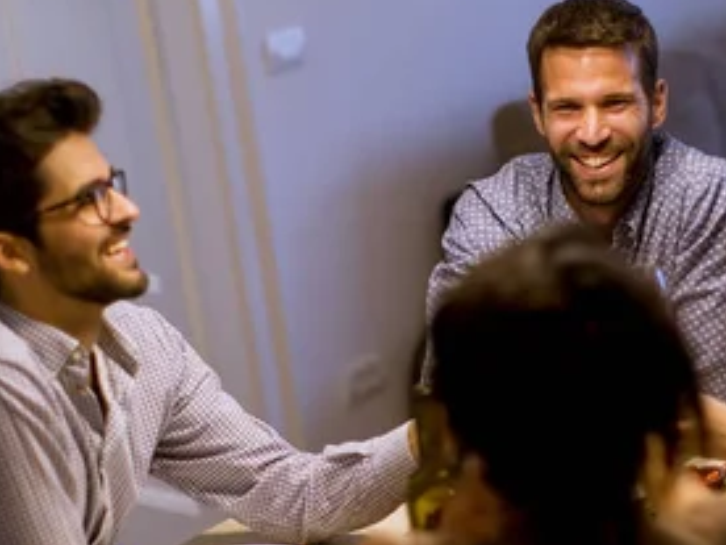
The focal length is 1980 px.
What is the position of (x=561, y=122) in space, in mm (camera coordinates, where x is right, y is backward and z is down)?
(291, -2901, -221)

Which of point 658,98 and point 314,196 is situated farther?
point 314,196

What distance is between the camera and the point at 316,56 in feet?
14.1

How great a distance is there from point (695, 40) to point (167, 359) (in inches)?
133

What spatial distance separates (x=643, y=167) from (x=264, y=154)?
1.37m

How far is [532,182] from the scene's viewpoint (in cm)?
306

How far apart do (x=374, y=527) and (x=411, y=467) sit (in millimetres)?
136

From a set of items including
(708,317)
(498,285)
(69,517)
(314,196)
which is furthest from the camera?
(314,196)

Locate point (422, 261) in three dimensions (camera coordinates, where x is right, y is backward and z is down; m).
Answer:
(0.14, -4.62, -0.02)

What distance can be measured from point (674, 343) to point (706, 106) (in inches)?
131

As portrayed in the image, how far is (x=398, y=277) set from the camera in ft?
15.0

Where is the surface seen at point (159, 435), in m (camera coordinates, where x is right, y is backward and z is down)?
(-0.26, -2.58, 0.21)

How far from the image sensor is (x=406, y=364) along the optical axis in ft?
15.1

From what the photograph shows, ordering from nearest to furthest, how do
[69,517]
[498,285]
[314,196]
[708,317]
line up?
1. [498,285]
2. [69,517]
3. [708,317]
4. [314,196]

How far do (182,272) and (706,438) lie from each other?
2.60 metres

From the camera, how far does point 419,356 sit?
4.53 metres

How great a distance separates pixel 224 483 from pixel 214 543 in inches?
3.3

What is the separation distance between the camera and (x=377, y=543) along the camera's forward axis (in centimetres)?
176

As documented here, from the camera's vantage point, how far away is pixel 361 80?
440 cm

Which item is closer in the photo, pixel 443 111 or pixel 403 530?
pixel 403 530

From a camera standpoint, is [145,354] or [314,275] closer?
[145,354]

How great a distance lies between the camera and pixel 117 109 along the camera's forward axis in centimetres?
421

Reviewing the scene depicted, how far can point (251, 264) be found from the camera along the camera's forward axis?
4.19 metres
